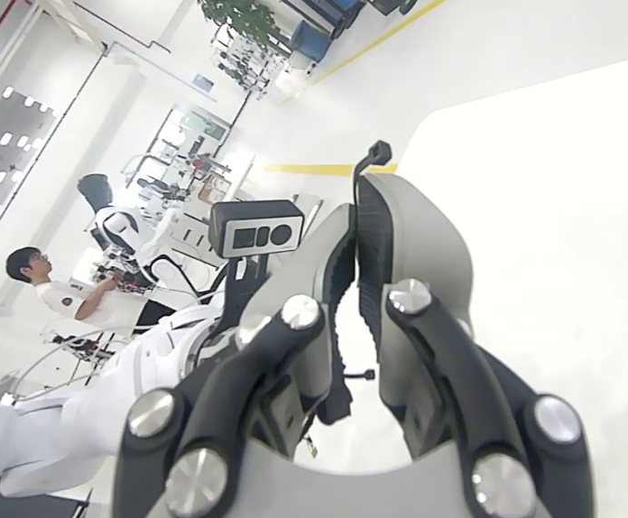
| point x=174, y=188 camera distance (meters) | 6.2 |
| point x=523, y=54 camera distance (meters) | 1.6 |
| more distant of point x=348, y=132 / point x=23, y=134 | point x=23, y=134 |
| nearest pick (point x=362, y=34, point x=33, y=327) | point x=362, y=34 |
